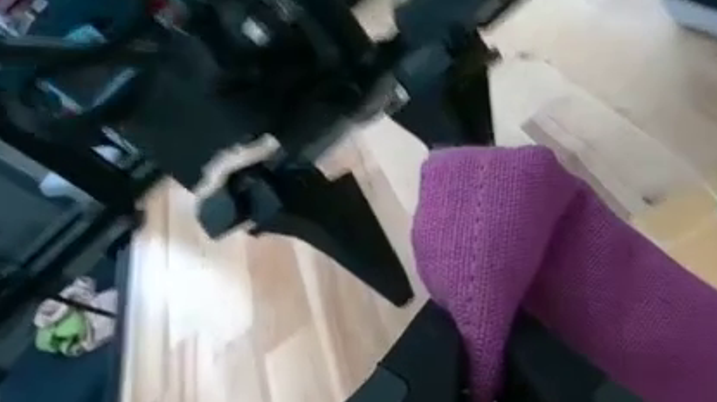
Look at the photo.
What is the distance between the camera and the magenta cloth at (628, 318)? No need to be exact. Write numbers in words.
eleven centimetres

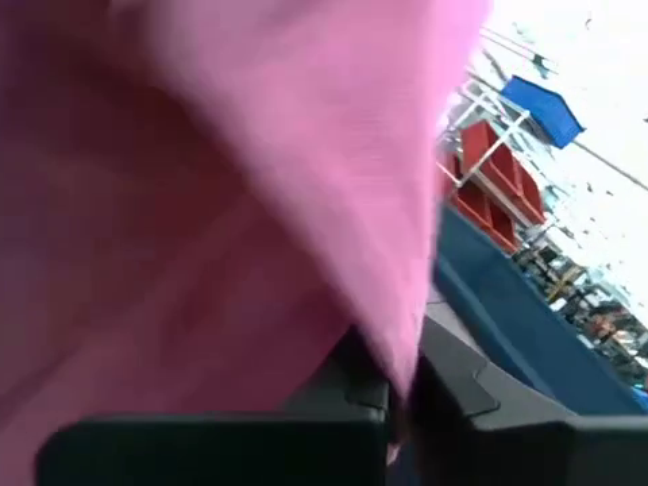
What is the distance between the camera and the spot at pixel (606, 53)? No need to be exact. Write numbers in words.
three hundred thirty-one centimetres

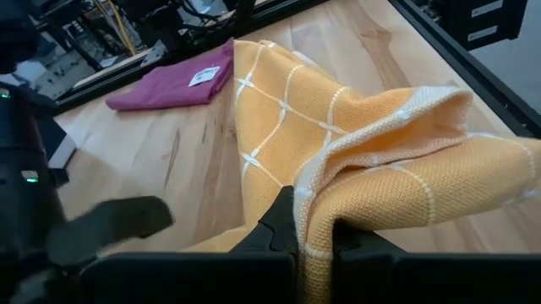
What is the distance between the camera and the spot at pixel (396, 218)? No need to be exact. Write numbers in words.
seven centimetres

